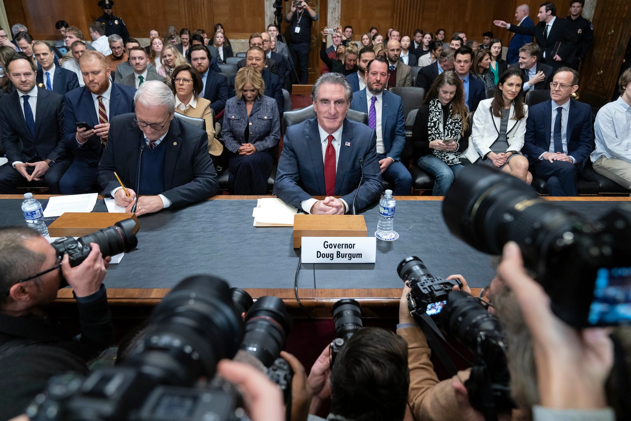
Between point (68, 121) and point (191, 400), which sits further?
point (68, 121)

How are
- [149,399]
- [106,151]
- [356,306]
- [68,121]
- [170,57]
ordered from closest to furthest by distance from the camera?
[149,399] → [356,306] → [106,151] → [68,121] → [170,57]

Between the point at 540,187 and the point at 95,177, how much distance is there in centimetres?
342

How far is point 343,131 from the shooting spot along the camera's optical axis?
2.41 meters

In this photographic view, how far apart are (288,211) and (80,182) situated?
1861 mm

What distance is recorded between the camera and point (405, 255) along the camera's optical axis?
1666mm

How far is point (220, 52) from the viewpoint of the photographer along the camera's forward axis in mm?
7539

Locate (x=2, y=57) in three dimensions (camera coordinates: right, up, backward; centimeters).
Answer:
(-328, 160, -424)

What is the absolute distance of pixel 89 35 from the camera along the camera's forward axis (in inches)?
340

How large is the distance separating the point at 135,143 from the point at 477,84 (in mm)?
3432

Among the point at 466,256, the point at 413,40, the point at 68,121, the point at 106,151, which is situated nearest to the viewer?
the point at 466,256

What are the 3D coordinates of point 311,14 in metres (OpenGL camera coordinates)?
(-0.07, 3.66, -7.55)

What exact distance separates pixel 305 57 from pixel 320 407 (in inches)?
303

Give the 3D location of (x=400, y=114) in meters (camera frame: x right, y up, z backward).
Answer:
(0.71, 0.81, -3.41)

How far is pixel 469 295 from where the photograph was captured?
113 centimetres

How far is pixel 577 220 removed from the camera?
2.06 ft

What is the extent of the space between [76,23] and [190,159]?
8375mm

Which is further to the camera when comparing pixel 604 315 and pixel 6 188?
pixel 6 188

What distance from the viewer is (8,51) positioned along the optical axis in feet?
14.0

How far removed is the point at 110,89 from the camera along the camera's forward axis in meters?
3.05

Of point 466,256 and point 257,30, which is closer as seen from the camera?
point 466,256

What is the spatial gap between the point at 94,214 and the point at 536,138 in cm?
333

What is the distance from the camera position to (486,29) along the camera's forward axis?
30.1 ft
